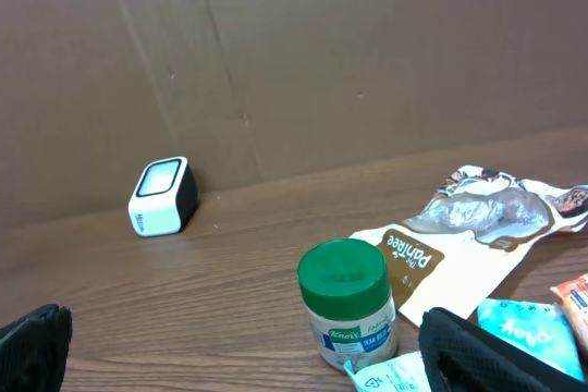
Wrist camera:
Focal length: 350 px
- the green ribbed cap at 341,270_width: 2.3in.
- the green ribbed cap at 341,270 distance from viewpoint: 10.1in.
